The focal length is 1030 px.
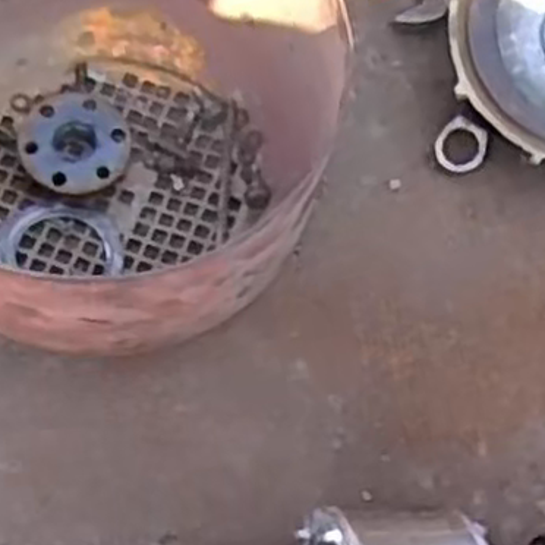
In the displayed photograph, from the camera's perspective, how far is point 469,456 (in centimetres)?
50.4

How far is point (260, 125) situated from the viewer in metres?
0.558

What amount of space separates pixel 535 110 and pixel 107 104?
0.220 metres

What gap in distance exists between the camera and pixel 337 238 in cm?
53.9

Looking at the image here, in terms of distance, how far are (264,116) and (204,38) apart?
0.175 ft

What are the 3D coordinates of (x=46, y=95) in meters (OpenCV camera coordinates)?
(-0.120, -0.094, 0.544)

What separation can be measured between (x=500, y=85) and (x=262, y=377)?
0.192 m

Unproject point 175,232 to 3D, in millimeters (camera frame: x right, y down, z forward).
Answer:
(-50, -21, 529)

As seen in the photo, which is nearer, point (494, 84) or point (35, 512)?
point (35, 512)

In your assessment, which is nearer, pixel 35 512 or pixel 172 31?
pixel 35 512

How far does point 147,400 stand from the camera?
49.4 cm

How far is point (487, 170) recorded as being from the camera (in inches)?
21.94

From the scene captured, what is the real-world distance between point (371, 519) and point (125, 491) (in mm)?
128

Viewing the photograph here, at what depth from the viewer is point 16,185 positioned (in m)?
0.528

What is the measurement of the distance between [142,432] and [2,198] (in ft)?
0.470

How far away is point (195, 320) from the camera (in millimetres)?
449

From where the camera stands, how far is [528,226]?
0.549 metres

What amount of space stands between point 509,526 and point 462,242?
146 millimetres

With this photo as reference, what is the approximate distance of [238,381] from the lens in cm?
50.5

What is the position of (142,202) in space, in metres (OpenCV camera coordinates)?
(-0.068, -0.036, 0.537)
